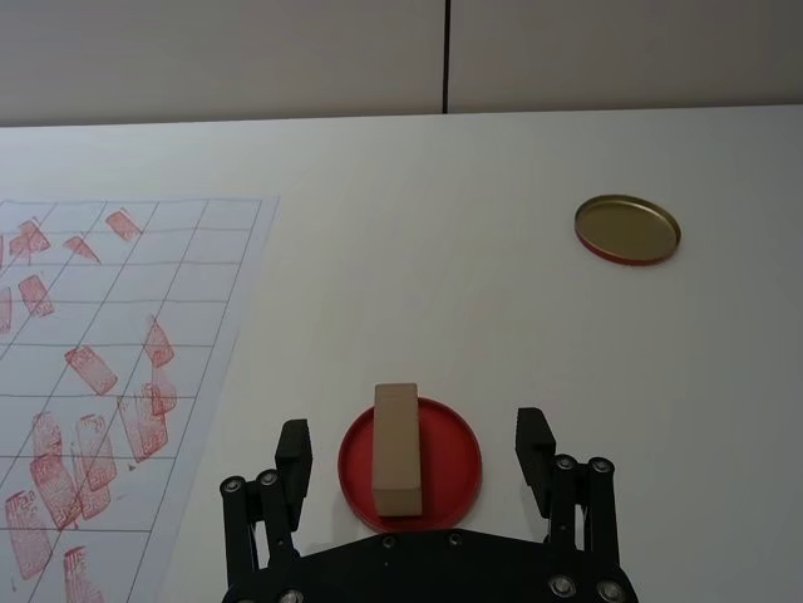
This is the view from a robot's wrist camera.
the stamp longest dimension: 5.4 centimeters.
